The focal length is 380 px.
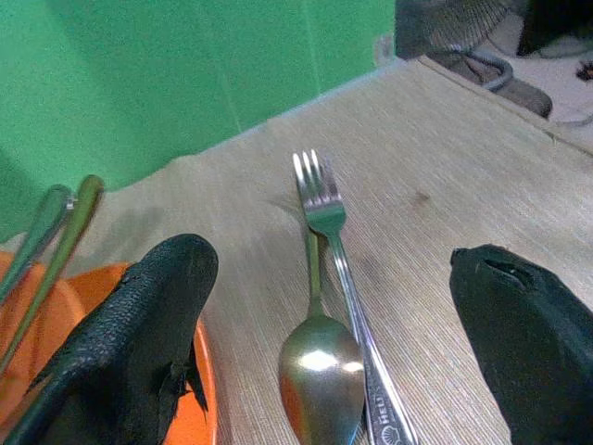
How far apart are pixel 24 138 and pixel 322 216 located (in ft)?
0.703

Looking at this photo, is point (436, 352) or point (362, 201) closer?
point (436, 352)

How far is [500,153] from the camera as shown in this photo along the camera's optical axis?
0.260 metres

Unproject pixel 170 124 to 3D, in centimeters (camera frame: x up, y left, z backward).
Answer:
(7.9, 10.4, -30.2)

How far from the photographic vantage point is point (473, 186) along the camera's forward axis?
0.247 metres

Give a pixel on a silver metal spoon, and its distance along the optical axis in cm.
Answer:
(322, 369), 19.0 cm

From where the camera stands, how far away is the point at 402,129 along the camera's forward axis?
298mm

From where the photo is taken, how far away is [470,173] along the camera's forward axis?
254mm

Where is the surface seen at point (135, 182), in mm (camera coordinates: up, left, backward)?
(35, 140, -321)

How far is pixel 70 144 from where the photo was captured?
0.277m

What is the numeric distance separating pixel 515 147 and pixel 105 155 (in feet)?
0.994

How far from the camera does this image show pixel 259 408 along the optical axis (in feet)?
0.615

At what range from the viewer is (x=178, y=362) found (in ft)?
0.261

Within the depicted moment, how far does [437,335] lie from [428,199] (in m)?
0.092

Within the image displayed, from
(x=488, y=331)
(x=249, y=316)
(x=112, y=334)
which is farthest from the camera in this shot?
(x=249, y=316)

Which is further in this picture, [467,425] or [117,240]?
[117,240]

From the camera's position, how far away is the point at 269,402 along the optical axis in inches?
7.42

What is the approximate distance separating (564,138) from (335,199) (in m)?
0.161
